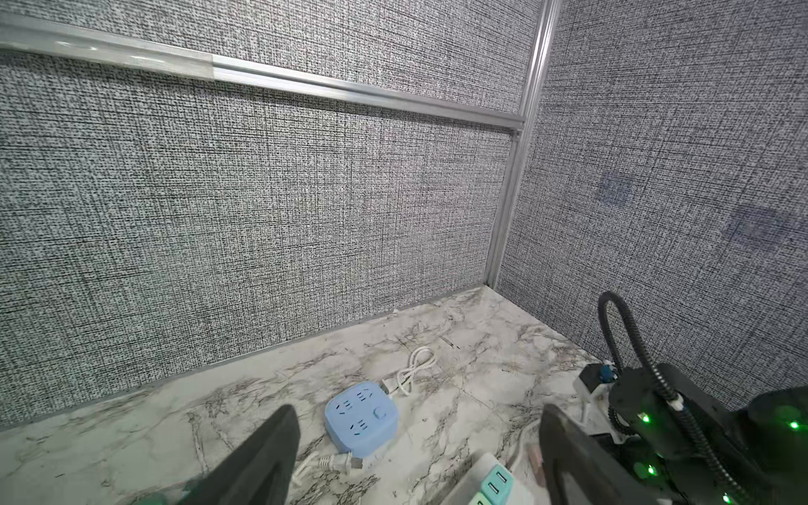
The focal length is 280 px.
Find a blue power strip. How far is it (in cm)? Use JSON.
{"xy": [360, 413], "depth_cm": 43.3}
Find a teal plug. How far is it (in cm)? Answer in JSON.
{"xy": [498, 482], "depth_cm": 32.7}
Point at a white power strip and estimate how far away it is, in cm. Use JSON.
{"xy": [467, 488], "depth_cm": 36.2}
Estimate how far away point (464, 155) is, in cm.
73.9
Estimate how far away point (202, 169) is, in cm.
43.9
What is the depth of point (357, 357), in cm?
57.0
